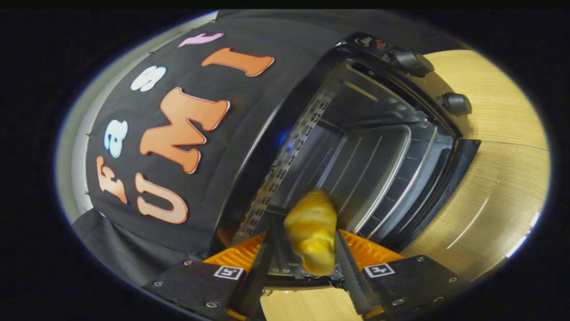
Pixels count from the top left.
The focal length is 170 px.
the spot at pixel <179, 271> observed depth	58 mm.
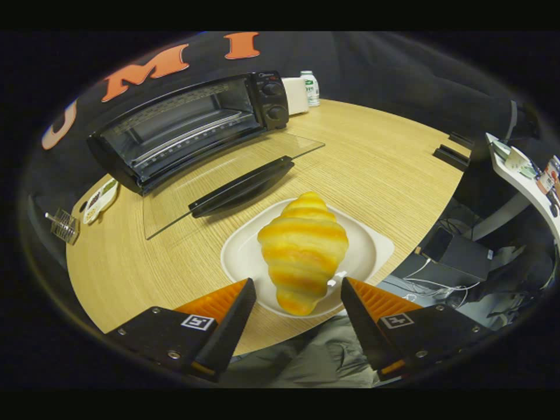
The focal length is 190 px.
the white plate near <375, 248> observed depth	173 mm.
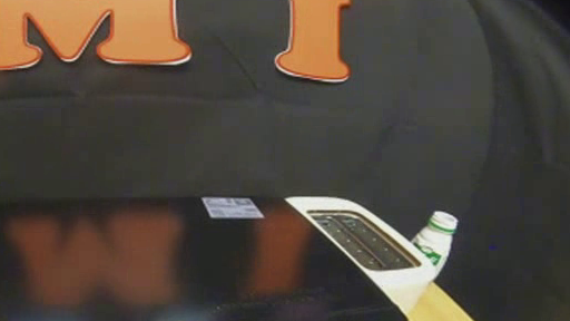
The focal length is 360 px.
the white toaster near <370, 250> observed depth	420 mm.
